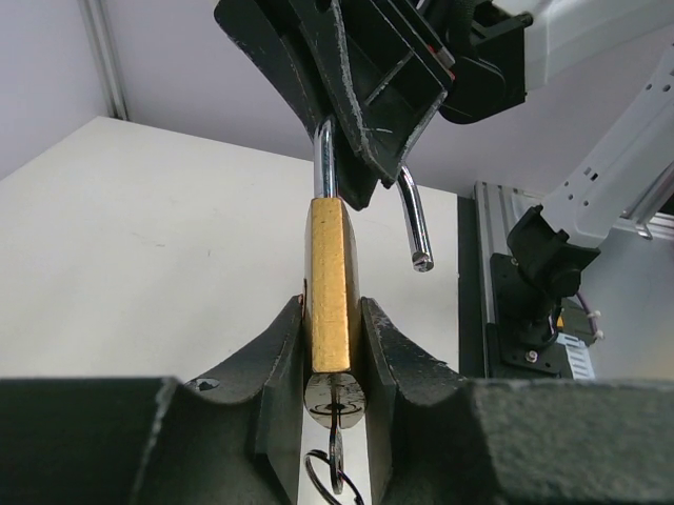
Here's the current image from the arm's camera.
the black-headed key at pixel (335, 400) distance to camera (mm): 109
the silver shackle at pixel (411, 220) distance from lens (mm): 167
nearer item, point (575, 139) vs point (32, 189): point (32, 189)
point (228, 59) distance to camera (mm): 723
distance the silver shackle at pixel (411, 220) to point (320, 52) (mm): 75
